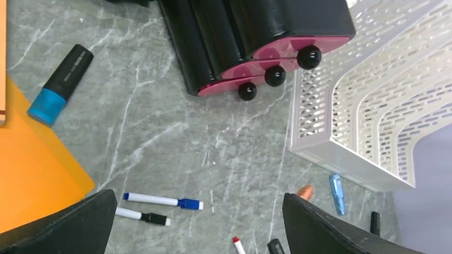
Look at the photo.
<question>Would shifting the black knob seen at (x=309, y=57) to the left, in the camera's view, reduce its clearance from the orange folder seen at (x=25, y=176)?</question>
<answer>Yes.</answer>
<question>If the black knob is to end up where the orange folder is now, must it go right or left in the camera view?</question>
<answer>Left.</answer>
<question>Which is nearer to bumping into the bottom border of the picture: the black knob or the orange folder?</question>
<answer>The orange folder.</answer>
